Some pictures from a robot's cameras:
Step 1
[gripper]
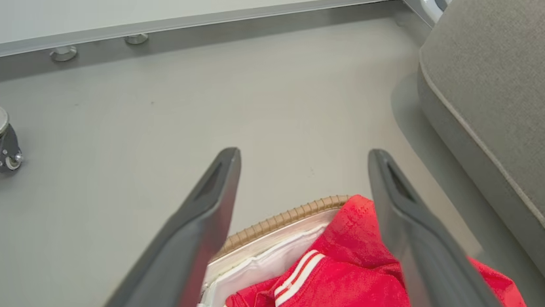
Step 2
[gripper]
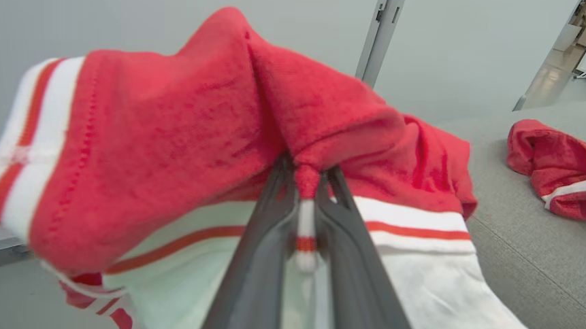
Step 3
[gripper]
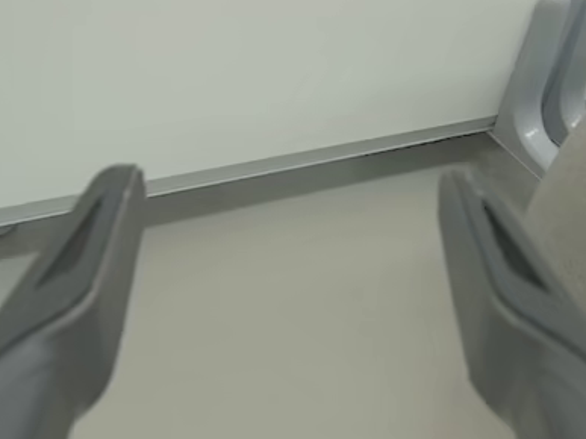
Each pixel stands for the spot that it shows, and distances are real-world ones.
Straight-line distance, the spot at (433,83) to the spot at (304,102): fifteen centimetres.
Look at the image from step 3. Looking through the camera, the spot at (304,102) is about sixty-nine centimetres away.
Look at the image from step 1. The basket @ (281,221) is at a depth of twenty-seven centimetres.
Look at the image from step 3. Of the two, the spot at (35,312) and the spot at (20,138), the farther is the spot at (20,138).
